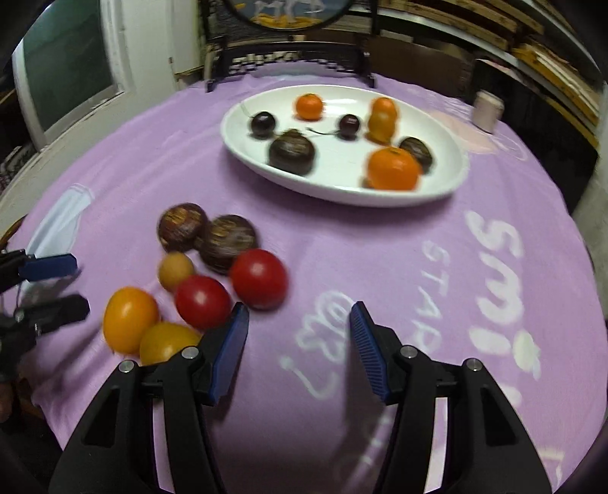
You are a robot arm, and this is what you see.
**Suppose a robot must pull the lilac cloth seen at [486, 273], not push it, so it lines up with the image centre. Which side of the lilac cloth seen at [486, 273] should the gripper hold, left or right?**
left

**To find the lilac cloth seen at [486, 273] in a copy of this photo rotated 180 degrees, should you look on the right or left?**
left

